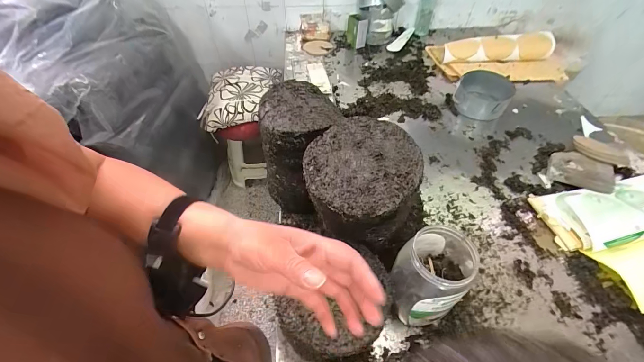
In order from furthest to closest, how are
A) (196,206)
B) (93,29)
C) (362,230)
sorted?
(93,29) → (362,230) → (196,206)

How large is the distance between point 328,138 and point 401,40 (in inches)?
53.53

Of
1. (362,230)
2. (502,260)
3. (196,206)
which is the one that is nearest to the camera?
(196,206)

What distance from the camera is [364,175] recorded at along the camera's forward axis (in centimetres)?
47.1

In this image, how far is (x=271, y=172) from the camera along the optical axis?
2.324 ft

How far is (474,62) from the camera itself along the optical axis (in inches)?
50.80

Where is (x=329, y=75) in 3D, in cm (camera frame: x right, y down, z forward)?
(3.4, -49.3, 133.8)

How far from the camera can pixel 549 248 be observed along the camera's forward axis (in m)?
0.720

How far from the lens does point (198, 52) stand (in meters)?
1.662

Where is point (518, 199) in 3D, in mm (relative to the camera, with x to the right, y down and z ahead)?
(559, 52, 814)

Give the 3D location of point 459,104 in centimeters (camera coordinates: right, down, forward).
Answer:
(51.6, -28.5, 107.4)

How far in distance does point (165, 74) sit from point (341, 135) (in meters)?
1.004

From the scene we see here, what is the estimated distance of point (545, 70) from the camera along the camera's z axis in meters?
1.231

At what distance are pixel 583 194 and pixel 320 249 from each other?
0.858 m

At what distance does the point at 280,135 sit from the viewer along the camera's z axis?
0.604 meters

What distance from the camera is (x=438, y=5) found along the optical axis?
142.8 cm

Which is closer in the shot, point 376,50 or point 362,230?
point 362,230

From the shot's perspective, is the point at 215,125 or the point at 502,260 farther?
the point at 215,125

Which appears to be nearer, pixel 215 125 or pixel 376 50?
pixel 215 125

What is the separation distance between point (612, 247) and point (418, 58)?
1.028 metres

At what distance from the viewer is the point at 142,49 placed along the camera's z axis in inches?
46.32

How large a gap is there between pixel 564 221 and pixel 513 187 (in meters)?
0.147

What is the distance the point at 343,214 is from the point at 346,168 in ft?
0.275
